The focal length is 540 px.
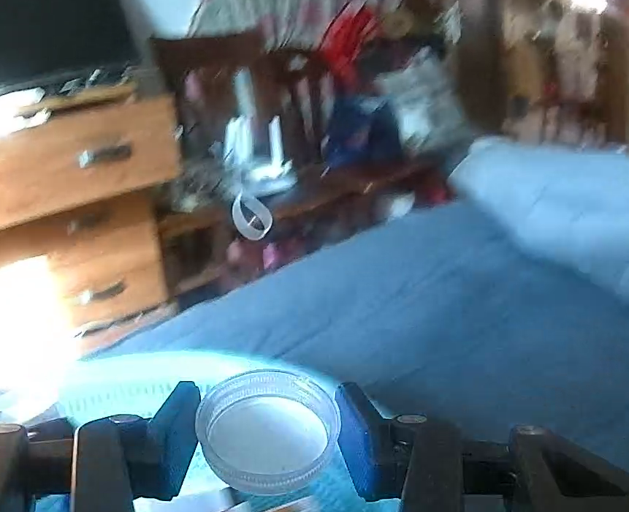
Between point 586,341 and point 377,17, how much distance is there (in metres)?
1.942

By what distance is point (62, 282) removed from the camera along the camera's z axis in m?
1.250

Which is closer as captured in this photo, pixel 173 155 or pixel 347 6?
pixel 173 155

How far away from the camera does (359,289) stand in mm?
861

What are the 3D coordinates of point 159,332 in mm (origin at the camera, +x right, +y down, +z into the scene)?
(-221, 109, 756)

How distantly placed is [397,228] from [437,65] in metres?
1.360

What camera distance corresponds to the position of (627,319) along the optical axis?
2.350ft

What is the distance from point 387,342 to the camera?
0.713 metres

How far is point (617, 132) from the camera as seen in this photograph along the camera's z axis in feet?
5.356

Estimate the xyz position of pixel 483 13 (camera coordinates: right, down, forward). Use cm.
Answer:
(85.9, -119.5, 243.3)

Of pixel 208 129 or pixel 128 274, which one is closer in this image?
pixel 128 274

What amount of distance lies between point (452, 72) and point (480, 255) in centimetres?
149.5

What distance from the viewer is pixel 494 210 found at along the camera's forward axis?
108.0cm

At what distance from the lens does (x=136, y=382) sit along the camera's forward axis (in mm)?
455

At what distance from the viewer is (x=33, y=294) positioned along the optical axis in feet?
3.959

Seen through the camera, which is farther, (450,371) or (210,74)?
(210,74)

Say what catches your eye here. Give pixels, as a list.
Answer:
- clear lid (267, 441)

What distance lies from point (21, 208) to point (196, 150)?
31.70 inches
